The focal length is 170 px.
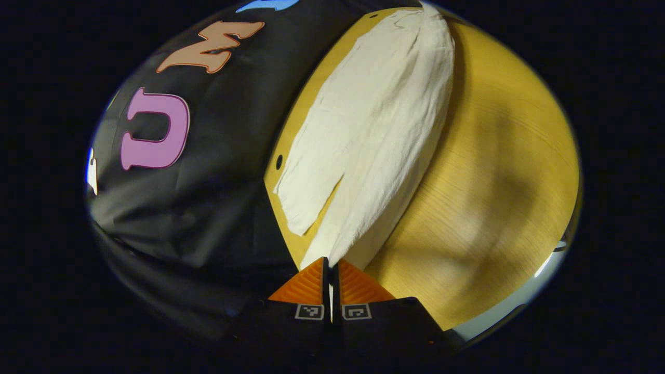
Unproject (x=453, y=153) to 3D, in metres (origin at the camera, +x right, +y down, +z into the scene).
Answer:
(0.133, -0.046, 0.143)

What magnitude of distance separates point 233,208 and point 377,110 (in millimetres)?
613

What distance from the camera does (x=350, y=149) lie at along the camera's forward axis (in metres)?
0.27

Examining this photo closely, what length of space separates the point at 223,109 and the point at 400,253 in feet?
2.00

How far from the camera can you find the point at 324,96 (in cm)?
35.5

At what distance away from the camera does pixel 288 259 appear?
747mm

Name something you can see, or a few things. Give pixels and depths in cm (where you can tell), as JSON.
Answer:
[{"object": "cream trousers", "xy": [374, 119], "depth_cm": 23.2}, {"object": "wooden table", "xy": [494, 171]}]

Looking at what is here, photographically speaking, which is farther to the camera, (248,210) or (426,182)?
(248,210)

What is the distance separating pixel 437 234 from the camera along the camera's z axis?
0.489ft

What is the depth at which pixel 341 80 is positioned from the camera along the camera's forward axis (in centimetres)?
31.2

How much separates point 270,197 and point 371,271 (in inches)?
17.43

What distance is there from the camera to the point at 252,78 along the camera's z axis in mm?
381

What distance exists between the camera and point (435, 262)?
142 mm

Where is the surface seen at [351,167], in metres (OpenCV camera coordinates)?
(0.030, -0.043, 0.262)

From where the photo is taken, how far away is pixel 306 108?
17.09 inches

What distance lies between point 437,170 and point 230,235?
73.7cm

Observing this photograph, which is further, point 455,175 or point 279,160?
point 279,160

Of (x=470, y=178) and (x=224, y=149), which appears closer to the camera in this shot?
(x=470, y=178)
